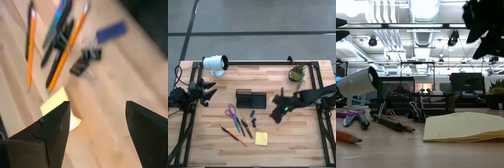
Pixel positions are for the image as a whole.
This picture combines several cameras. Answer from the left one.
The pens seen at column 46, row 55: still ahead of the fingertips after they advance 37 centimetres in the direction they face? No.
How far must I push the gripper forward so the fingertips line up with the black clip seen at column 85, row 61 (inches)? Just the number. 6.5
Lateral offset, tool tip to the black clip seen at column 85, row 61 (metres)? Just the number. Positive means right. -0.014
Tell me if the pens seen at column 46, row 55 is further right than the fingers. No.
